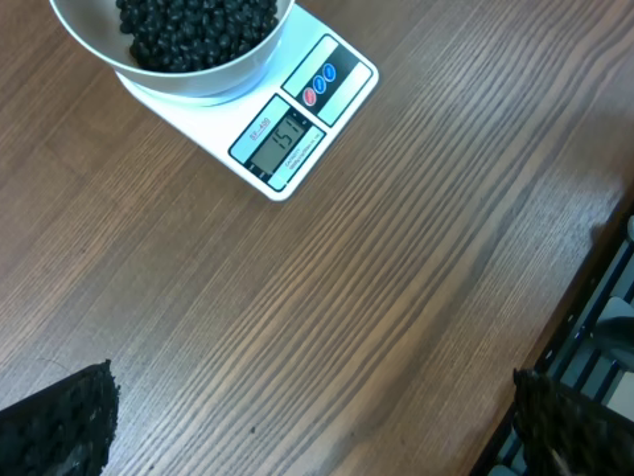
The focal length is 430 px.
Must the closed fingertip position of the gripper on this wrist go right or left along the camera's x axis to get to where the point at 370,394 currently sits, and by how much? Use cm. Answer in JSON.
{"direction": "right", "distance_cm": 4.4}

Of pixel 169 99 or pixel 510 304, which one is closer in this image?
pixel 169 99

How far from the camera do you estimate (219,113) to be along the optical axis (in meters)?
0.353

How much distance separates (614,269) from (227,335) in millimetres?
342

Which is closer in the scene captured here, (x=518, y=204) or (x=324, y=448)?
(x=324, y=448)

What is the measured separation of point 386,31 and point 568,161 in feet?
0.697

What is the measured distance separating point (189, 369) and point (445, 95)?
1.086 feet

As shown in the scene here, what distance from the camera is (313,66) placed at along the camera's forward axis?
369 mm

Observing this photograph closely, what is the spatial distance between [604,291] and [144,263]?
396mm

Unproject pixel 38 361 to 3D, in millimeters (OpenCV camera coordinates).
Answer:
(-219, 97, 338)

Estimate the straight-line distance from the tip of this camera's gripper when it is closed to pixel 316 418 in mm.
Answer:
277

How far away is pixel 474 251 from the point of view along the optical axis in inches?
14.91

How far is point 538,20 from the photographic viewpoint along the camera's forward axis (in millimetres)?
418

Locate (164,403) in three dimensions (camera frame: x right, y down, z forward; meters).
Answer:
(-0.121, 0.132, 0.341)

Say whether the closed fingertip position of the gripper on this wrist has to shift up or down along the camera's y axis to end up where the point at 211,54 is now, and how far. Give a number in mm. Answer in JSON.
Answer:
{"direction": "up", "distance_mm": 170}

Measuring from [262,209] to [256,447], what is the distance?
0.194 meters

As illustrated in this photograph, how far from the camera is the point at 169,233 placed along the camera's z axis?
0.360 m

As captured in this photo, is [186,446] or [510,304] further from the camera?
[510,304]

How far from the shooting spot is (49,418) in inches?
2.92

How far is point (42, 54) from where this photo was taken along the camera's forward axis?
0.374 m

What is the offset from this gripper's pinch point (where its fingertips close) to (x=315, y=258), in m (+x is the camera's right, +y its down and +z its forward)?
(-0.002, -0.017, 0.272)

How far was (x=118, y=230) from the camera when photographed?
358mm

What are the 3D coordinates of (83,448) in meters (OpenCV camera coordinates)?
(-0.046, 0.042, 0.085)

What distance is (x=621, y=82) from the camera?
415mm

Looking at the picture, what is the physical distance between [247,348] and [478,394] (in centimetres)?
20.0
